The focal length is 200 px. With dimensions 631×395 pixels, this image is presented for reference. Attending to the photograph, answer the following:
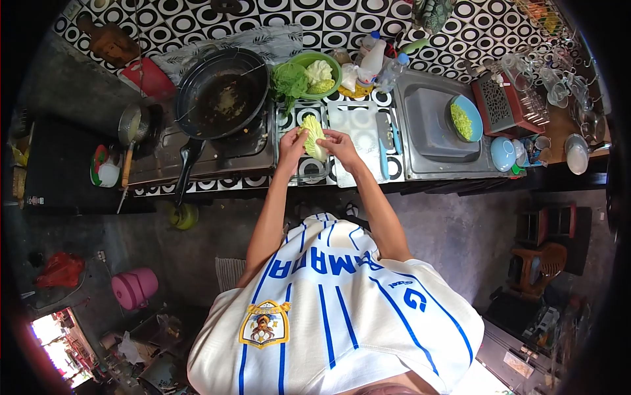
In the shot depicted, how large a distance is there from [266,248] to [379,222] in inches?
10.86

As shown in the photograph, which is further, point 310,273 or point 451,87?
point 451,87

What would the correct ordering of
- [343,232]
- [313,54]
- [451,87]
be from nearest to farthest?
[343,232], [313,54], [451,87]

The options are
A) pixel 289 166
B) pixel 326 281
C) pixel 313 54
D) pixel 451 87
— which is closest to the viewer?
pixel 326 281

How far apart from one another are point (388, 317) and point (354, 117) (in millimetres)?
681

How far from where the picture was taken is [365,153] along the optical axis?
2.349 ft

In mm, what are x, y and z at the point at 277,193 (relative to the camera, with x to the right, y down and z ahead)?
(-90, 6, 487)

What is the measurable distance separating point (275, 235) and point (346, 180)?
0.347 m

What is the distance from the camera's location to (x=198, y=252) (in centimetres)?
142.8

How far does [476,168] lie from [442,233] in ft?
3.478

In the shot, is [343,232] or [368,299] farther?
[343,232]

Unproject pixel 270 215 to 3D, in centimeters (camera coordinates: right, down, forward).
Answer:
(-10.3, 5.7, 46.8)

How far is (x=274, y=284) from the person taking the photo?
0.283 meters

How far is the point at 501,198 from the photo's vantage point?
1.628 meters

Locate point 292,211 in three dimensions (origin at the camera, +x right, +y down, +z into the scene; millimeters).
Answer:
(-165, 156, 1533)

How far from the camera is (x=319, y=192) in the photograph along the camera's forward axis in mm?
1504

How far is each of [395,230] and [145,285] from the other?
2.247 meters

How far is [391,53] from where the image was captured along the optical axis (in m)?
0.570

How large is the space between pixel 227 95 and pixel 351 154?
436 mm

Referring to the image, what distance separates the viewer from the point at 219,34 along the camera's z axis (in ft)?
1.551

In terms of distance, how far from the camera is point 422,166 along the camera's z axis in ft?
2.387

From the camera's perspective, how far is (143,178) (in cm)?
59.9
